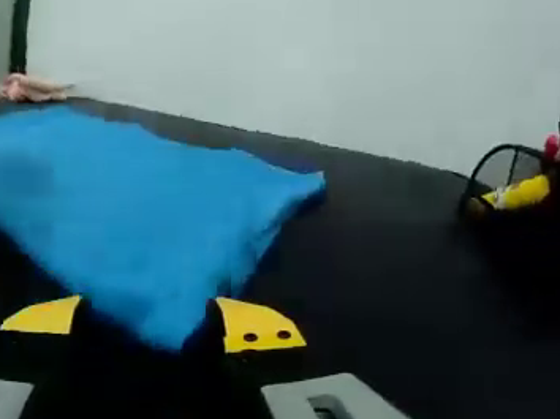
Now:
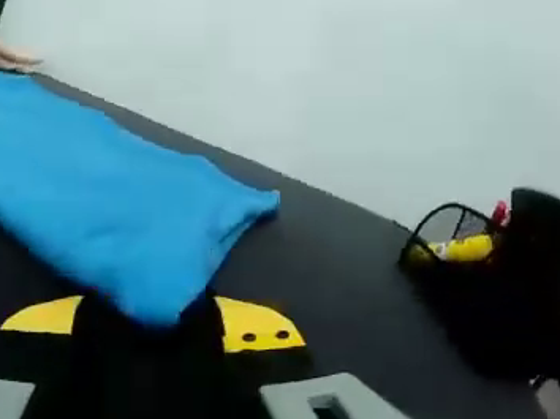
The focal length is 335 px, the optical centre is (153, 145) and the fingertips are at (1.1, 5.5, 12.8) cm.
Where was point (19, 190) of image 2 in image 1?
[56, 233]
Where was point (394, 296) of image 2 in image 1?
[451, 255]
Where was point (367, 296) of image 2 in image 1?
[421, 261]
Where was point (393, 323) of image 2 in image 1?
[447, 284]
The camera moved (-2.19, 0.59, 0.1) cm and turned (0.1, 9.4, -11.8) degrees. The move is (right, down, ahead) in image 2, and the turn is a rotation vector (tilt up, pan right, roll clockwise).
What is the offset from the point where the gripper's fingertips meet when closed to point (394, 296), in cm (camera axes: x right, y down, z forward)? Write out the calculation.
Match in image 1: (451, 255)
Lens distortion: too large to triangulate
Estimated depth ≈ 21.6 cm
Right of the camera ≈ 21.4 cm
Down from the camera ≈ 13.4 cm
From the fingertips = (right, down, depth) - fingertips = (21.4, 13.4, 21.6) - (1.1, 5.5, 12.8) = (20.3, 7.9, 8.8) cm
Would the fingertips close on that exact spot? no
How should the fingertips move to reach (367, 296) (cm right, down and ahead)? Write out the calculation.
Match in image 1: (421, 261)
Lens distortion: too large to triangulate
Estimated depth ≈ 20.8 cm
Right of the camera ≈ 17.3 cm
Down from the camera ≈ 12.2 cm
From the fingertips = (right, down, depth) - fingertips = (17.3, 12.2, 20.8) - (1.1, 5.5, 12.8) = (16.2, 6.7, 8.0) cm
Would the fingertips close on that exact spot? no
